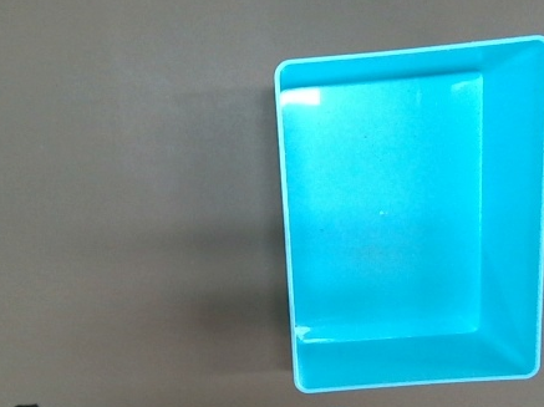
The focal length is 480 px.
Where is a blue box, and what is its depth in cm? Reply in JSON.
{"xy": [412, 149], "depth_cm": 53.0}
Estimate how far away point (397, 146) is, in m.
0.53
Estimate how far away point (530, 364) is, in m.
0.47
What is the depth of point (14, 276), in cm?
57.9
